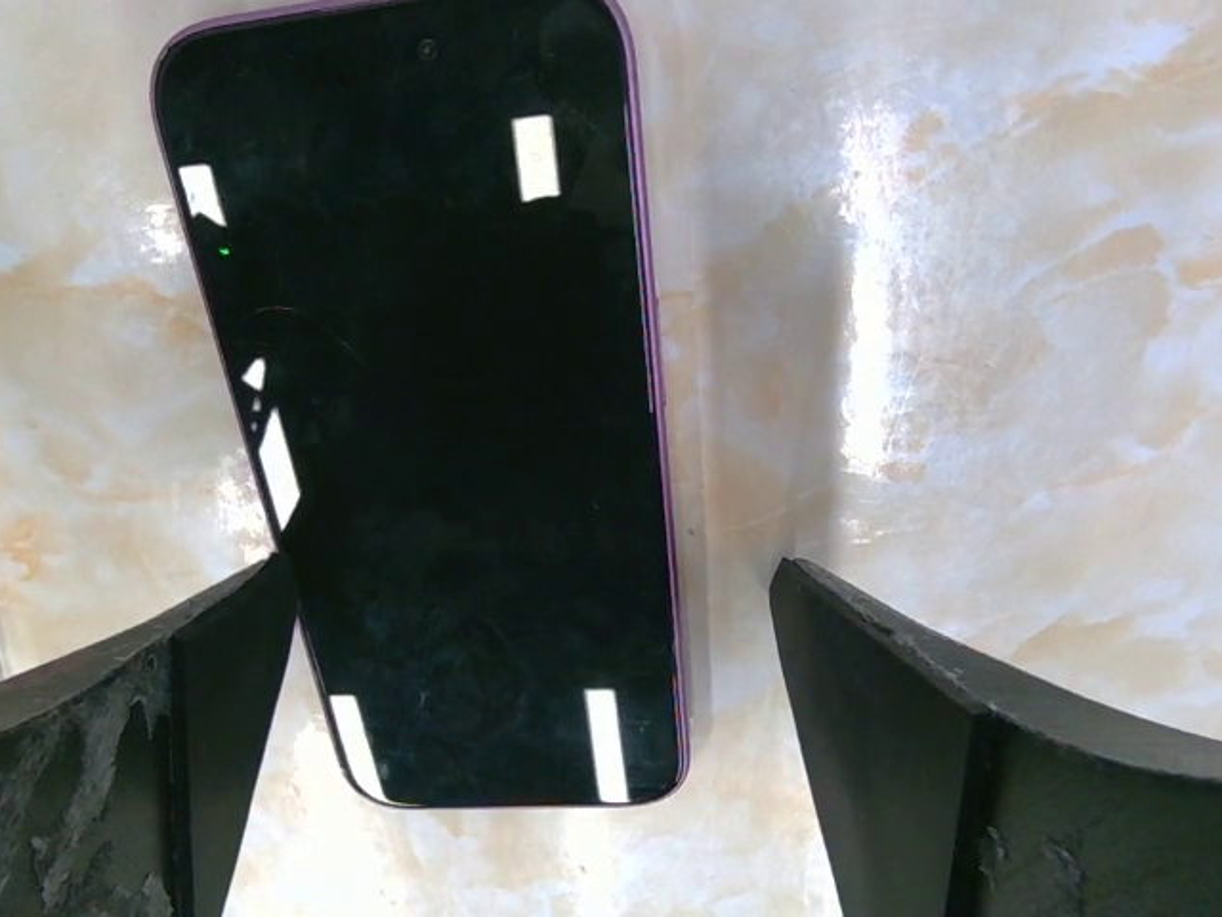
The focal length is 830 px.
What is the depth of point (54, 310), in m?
0.144
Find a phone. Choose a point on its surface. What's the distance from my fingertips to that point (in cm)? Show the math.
Where the fingertips would meet: pixel (532, 578), depth ≈ 14.9 cm
Phone: pixel (400, 138), depth ≈ 12.0 cm
Forward = object depth − fingertip depth = 12.0 − 14.9 = -2.9 cm
Right of the fingertips ≈ -1.8 cm
Down from the fingertips ≈ -6.8 cm
Total distance = √(forward² + right² + down²) = √((-2.9)² + (-1.8)² + (-6.8)²) = 7.6 cm
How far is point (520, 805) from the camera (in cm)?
17.0
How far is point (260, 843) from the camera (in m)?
0.189
